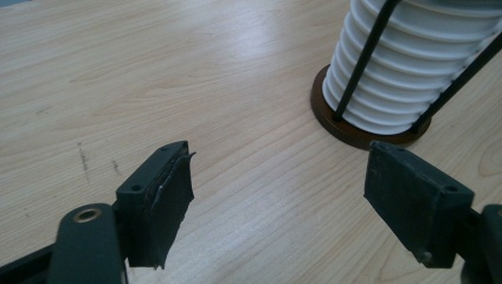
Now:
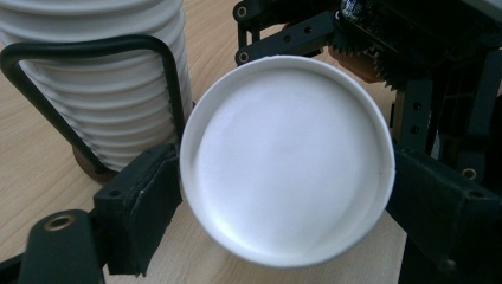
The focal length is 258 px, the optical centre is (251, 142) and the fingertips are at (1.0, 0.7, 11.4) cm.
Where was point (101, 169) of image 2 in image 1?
[338, 117]
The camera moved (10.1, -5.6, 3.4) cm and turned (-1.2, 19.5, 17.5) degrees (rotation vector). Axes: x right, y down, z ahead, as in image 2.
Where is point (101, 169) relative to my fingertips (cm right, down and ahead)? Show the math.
In image 1: (338, 117)
Lens distortion: small
With the camera's turn undone = (338, 117) rotated by (1.2, -19.5, -17.5) degrees = (237, 102)
Disparity in x = 237 - 101 = 136 px
Pixels from centre = 237 - 251 = -14 px
Depth = (focal length * move right - pixels from centre * move ahead) / disparity = (258 * 10.1 - (-14) * 3.4) / 136 = (2605.8 - (-47.6)) / 136 = 2653.4 / 136 = 19.5 cm
Right of the camera = (x - centre x) * depth / focal length = (101 - 251) * 19.5 / 258 = -11.3 cm
Down from the camera = (y - centre y) * depth / focal length = (169 - 142) * 19.5 / 258 = 2.0 cm
From the fingertips = (right, down, depth) - fingertips = (-11.3, 2.0, 19.5) - (1.0, 0.7, 11.4) = (-12.3, 1.3, 8.1) cm
Between the fingers? no
